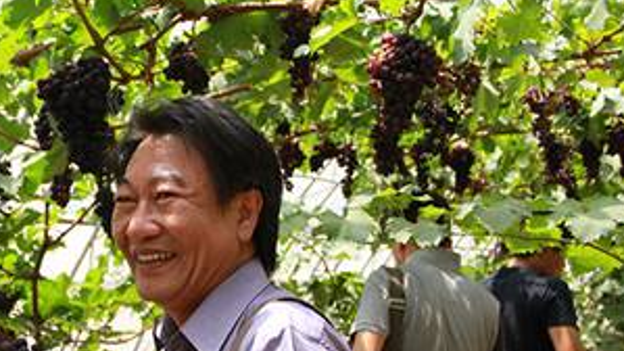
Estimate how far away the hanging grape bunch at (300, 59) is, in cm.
233.8
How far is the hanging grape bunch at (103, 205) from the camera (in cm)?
217.0
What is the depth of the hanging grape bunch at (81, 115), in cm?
201.6
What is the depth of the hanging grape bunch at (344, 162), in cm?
375.1
